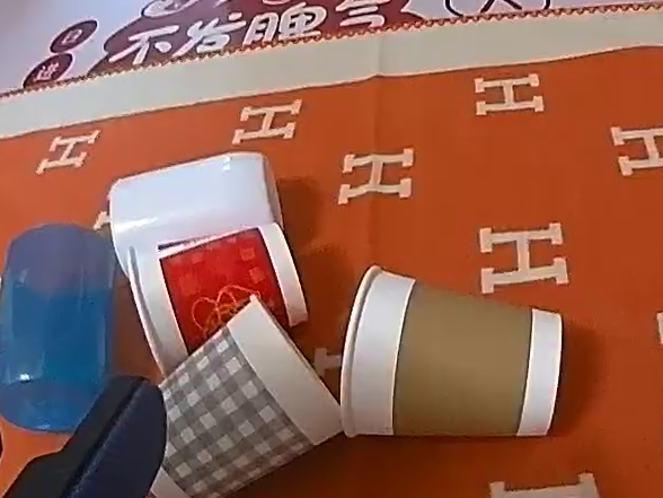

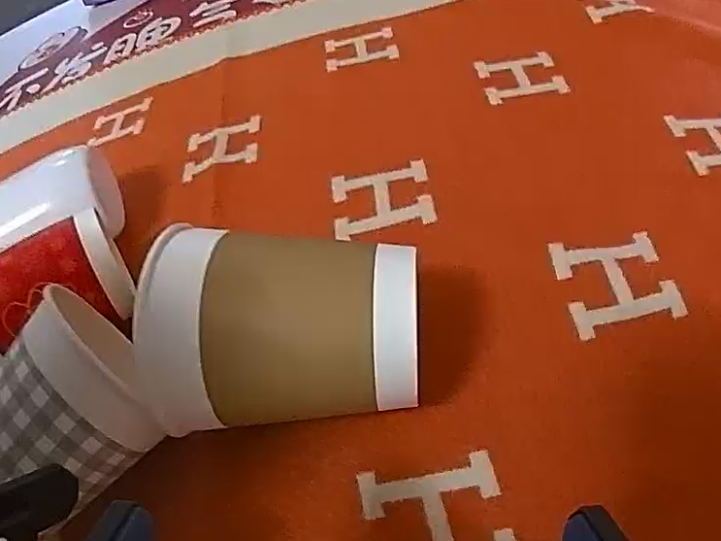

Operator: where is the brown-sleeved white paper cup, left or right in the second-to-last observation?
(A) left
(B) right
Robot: (B) right
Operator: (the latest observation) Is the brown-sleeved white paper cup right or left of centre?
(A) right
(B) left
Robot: (B) left
